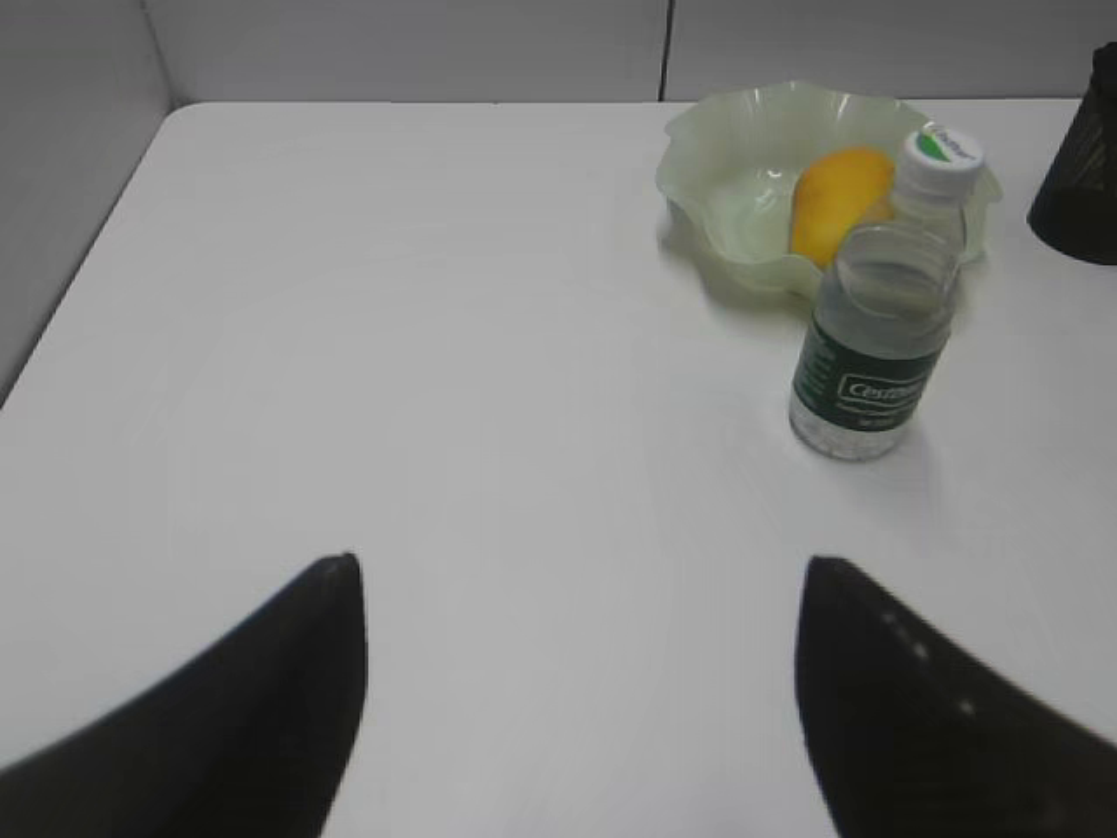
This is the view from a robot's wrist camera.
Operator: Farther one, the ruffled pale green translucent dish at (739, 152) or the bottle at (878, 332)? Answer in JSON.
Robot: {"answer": "ruffled pale green translucent dish"}
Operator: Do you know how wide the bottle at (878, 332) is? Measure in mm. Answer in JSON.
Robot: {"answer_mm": 55}
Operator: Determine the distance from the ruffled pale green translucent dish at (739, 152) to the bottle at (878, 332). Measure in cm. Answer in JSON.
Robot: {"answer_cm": 26.6}
